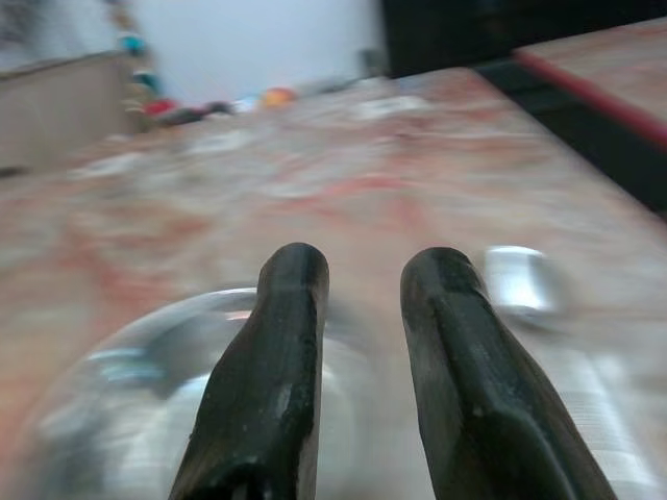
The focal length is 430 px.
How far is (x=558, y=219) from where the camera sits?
0.997ft

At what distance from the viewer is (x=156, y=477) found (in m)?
0.19

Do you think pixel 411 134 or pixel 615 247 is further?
pixel 411 134

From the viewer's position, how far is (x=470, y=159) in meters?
0.42

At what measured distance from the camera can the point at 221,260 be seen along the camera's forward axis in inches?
13.55

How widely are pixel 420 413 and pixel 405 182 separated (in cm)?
34.1

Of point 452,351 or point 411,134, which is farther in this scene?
point 411,134

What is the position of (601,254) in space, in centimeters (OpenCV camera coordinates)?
(16.4, 0.1, 26.1)

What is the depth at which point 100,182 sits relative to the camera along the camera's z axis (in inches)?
28.85

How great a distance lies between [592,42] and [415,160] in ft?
1.98

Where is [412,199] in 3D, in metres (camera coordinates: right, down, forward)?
(0.066, -0.046, 0.373)

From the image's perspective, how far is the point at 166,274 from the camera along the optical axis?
13.54 inches

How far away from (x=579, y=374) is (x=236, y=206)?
0.34m

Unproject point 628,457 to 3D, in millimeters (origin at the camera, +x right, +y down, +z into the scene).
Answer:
(108, 76, 156)

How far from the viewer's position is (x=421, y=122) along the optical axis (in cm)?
56.6

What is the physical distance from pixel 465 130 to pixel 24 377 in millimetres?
481

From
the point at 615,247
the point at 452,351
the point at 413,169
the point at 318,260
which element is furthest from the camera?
the point at 413,169

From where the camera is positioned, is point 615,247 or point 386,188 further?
point 386,188

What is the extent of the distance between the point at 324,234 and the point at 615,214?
21.4 centimetres

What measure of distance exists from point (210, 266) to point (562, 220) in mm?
268

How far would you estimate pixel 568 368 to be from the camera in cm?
19.4

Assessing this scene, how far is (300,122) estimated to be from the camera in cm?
72.6

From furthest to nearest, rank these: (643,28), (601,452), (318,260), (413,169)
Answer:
(643,28)
(413,169)
(601,452)
(318,260)
